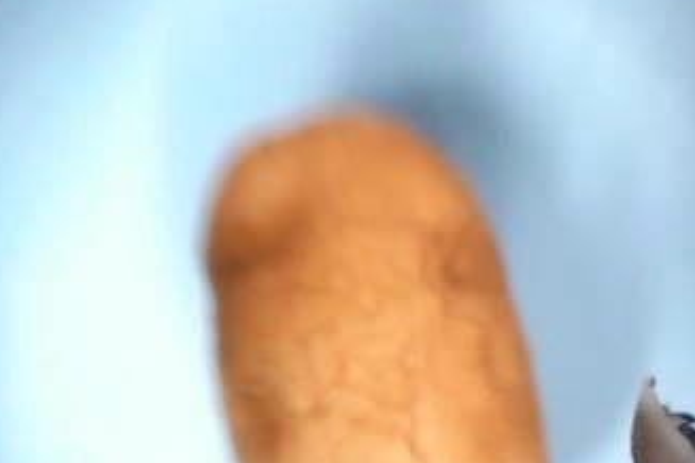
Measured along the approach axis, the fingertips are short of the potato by 2 cm.
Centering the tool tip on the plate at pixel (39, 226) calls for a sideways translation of 6 cm left.
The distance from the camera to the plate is 21 cm.
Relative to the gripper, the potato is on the right.
